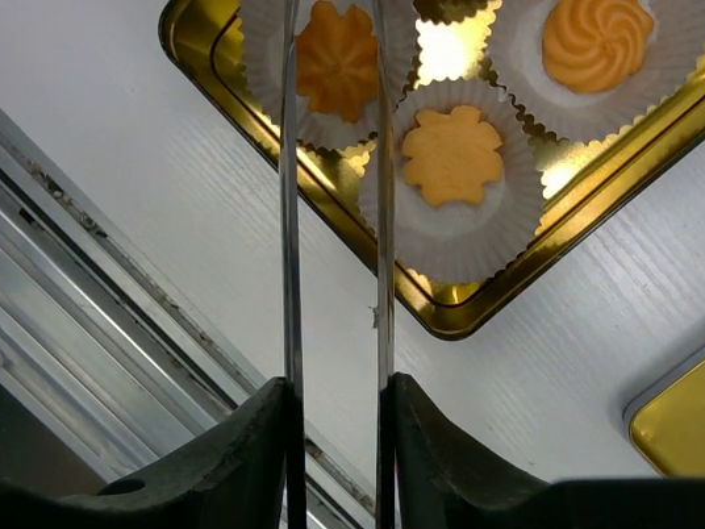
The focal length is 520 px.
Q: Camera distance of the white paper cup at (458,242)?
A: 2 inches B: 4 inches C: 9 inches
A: C
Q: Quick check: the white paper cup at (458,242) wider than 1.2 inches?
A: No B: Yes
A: B
